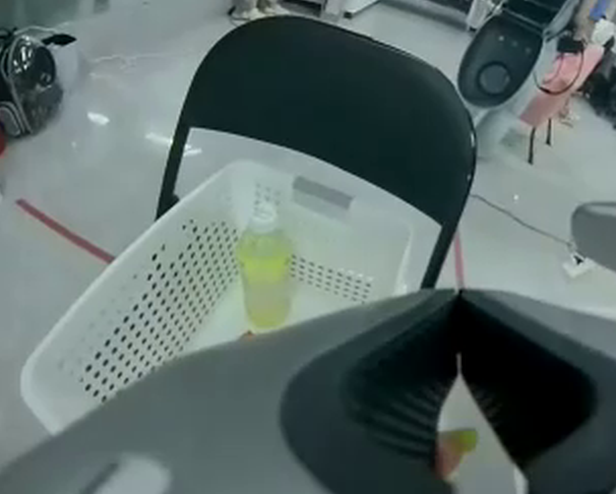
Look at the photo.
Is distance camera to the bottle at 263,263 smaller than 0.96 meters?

Yes.

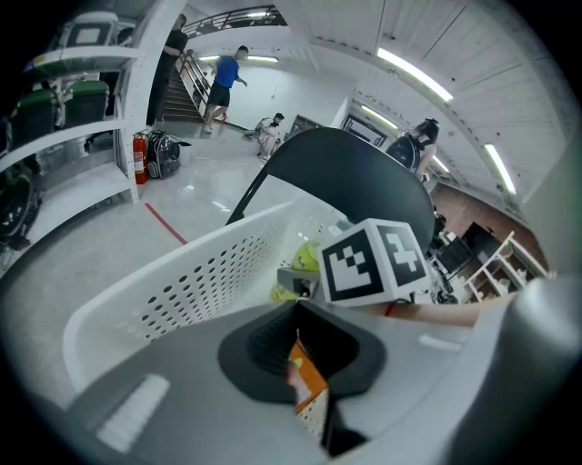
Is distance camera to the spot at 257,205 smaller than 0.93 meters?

No.

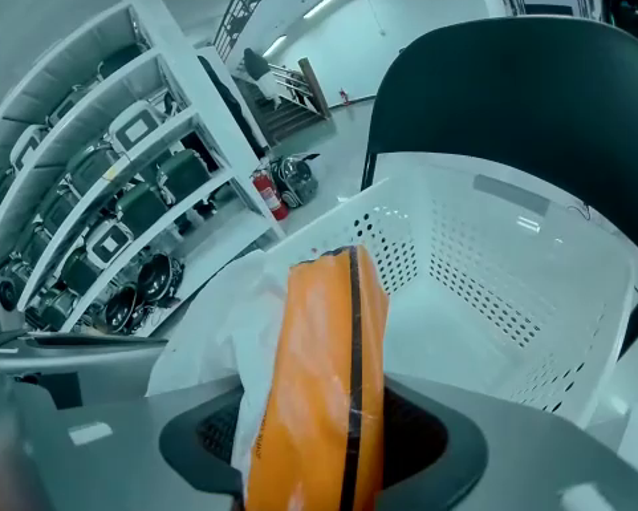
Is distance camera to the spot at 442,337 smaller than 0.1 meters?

No.

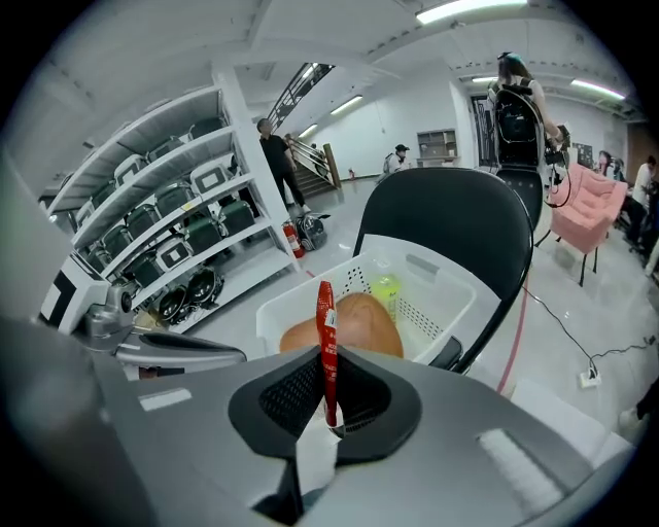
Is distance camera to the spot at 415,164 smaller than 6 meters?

Yes.

